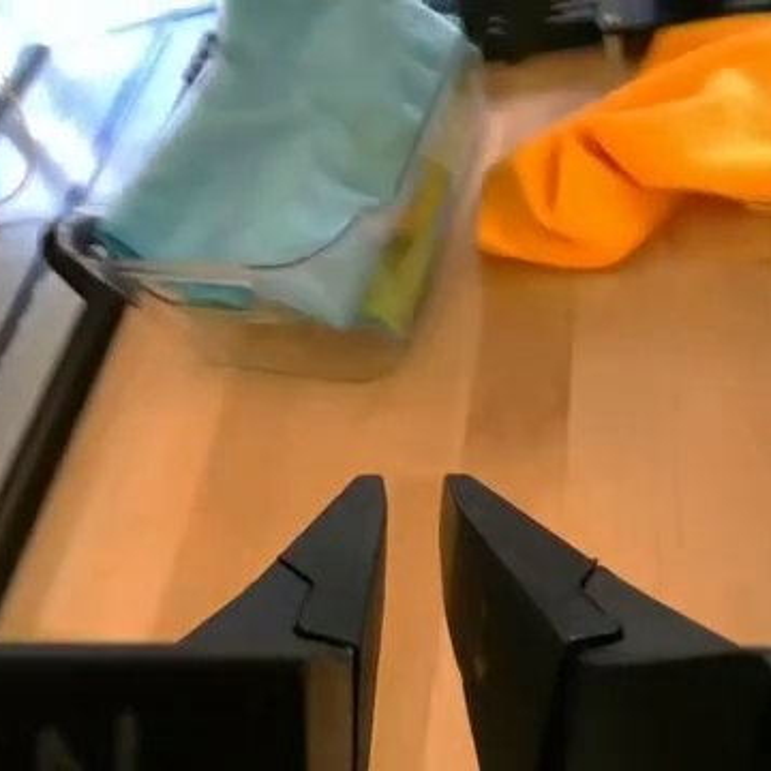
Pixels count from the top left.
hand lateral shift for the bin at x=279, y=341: Left by 5.2cm
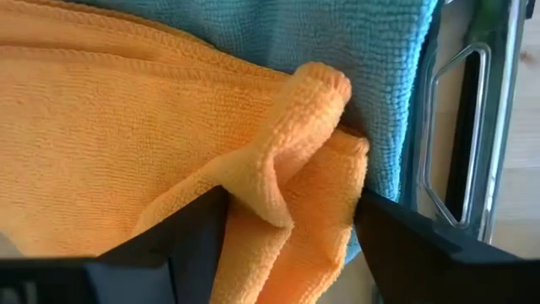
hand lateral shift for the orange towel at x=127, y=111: Left by 7.4cm
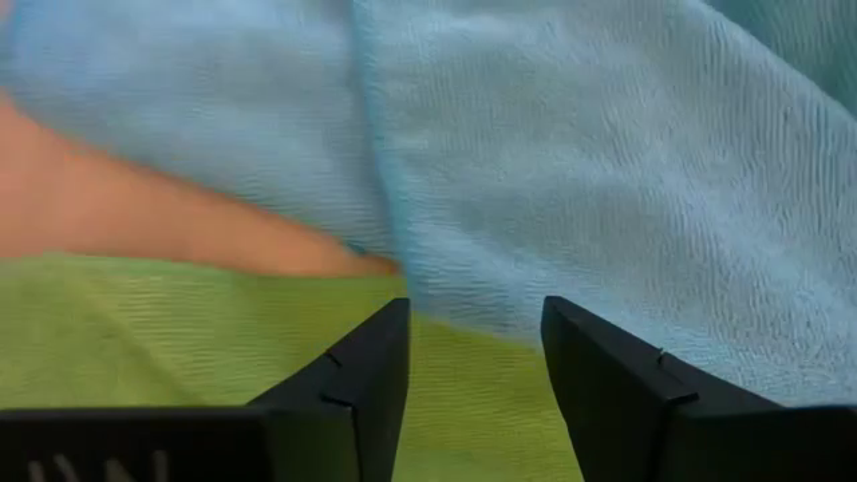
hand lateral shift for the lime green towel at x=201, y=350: Left by 7.9cm
